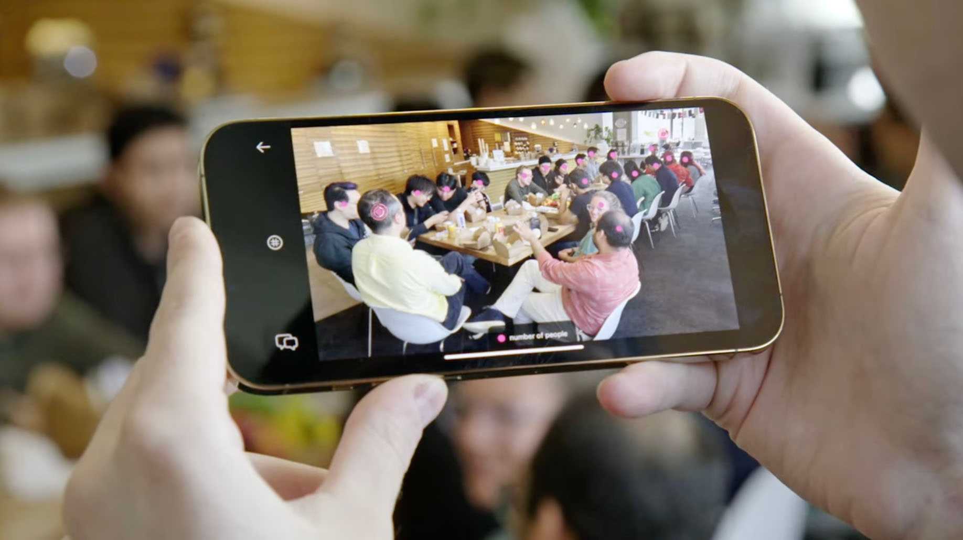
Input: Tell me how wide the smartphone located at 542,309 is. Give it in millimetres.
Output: 71 millimetres.
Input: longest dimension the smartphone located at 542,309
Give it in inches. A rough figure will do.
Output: 6 inches.
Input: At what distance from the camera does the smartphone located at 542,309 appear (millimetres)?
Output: 326 millimetres.
